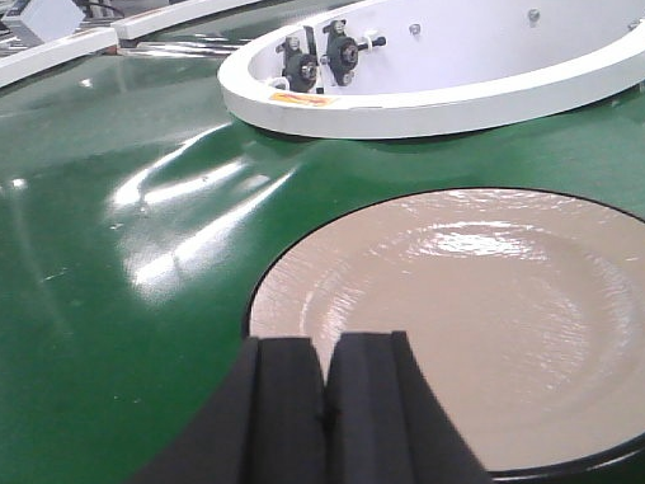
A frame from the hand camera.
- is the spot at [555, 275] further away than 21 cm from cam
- Yes.
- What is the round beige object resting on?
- The round beige object is resting on a shiny green surface.
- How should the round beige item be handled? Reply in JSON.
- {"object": "round beige item", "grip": "by the rim", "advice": "keep it level and lift gently"}
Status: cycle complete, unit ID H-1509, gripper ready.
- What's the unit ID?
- The unit ID is H-1509.
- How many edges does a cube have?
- Twelve edges
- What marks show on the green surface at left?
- Bright white streaks of reflected light show on its glossy surface.
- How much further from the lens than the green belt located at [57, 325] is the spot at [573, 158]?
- 7.9 cm.
